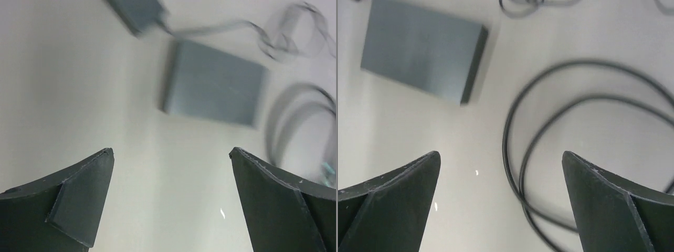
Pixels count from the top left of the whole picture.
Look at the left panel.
**is it lined up with the small blurred grey block seen at 137,13 within 3 centimetres or not
Yes or no?**
No.

**So is the switch seen at 215,84 left of the fingers, or right of them?**
right

**Depth reading at the small blurred grey block seen at 137,13 (centimetres)? Leave out the unit.**
23.5

